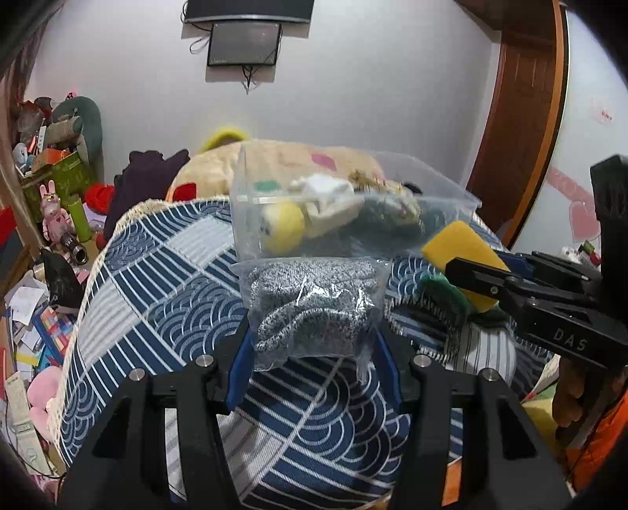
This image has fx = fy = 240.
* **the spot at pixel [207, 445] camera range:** 4.0 cm.
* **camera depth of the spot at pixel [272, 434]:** 10.8 cm.
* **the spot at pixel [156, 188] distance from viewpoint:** 54.9 cm.
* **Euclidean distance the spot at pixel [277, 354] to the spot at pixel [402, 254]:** 18.3 cm.
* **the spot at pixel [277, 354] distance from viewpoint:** 9.7 cm.
